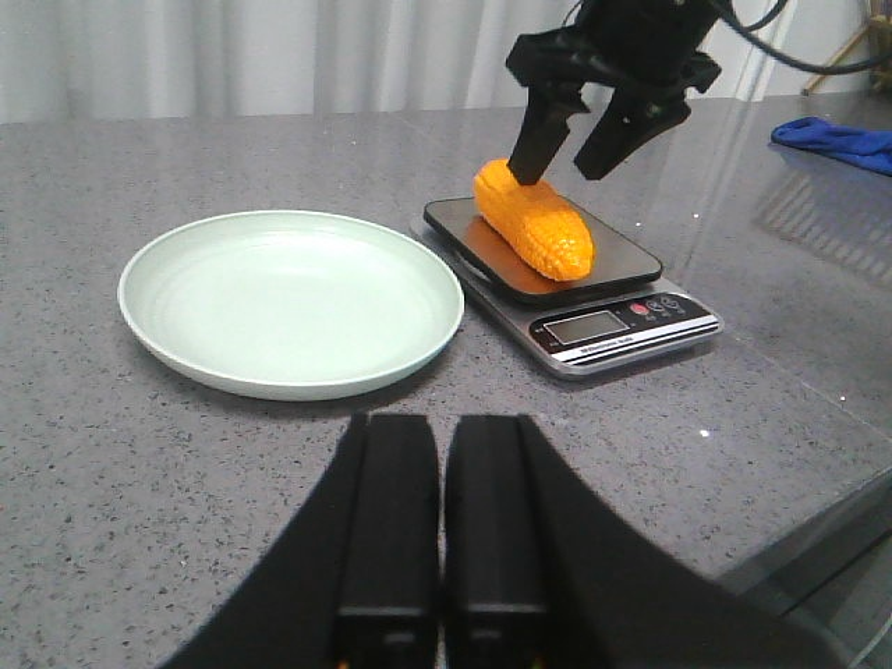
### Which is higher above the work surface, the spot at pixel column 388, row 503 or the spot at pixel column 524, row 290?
the spot at pixel column 388, row 503

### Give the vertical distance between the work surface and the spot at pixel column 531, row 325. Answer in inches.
0.9 inches

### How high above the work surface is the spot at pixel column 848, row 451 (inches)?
0.0 inches

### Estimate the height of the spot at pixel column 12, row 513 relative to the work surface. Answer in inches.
0.0 inches

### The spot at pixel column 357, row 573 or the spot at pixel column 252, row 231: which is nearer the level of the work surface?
the spot at pixel column 252, row 231

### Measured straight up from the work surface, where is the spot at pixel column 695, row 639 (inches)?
7.3 inches

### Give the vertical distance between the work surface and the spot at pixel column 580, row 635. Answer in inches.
7.0 inches

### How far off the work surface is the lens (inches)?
9.4 inches

